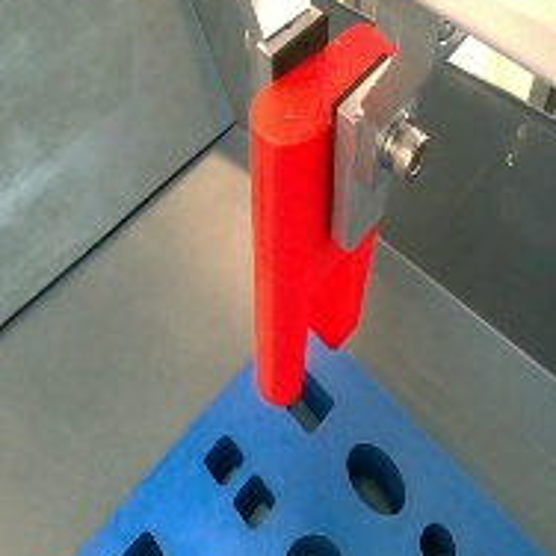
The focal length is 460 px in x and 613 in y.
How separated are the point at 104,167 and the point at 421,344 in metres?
0.356

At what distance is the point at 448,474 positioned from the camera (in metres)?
0.315

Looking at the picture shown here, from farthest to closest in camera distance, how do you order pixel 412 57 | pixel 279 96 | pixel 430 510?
1. pixel 430 510
2. pixel 279 96
3. pixel 412 57

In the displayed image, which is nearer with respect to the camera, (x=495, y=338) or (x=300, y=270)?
(x=300, y=270)

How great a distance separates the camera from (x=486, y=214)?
0.390m

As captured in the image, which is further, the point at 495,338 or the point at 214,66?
the point at 214,66

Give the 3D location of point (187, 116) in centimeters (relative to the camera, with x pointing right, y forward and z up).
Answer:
(-10.7, 55.5, 14.4)

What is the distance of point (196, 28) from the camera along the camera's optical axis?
55.1 centimetres

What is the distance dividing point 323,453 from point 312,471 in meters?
0.013

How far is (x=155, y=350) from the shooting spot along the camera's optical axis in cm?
44.0

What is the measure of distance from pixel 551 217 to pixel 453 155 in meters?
0.087

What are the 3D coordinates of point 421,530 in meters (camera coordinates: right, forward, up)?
(0.095, 0.300, -0.126)

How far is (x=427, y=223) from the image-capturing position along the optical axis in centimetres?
43.8

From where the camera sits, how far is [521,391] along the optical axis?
0.392m

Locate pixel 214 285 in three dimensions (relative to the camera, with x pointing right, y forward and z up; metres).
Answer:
(-0.064, 0.472, -0.006)

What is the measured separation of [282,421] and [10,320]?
0.302 meters

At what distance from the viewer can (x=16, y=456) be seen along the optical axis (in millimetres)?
400

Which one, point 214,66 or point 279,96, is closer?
point 279,96

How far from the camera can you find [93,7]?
1.584 feet

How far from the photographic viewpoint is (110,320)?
0.460m

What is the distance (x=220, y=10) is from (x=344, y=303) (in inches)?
16.31

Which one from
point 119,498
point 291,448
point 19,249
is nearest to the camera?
point 291,448

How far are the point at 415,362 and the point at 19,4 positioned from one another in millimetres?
447
